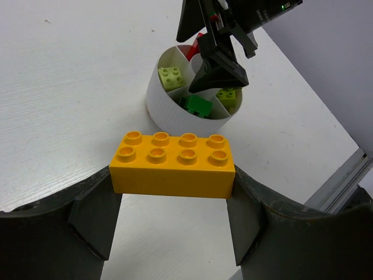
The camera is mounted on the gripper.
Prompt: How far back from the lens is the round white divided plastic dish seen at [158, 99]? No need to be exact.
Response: 34 centimetres

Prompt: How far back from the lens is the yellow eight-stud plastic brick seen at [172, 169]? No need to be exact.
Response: 11 centimetres

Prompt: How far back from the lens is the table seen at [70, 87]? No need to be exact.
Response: 37 centimetres

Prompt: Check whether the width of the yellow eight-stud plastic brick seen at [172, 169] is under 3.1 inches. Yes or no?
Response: Yes

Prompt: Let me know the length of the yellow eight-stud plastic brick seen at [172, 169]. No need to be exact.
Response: 6 centimetres

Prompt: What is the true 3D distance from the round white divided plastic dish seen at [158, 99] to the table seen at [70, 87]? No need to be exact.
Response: 15 centimetres

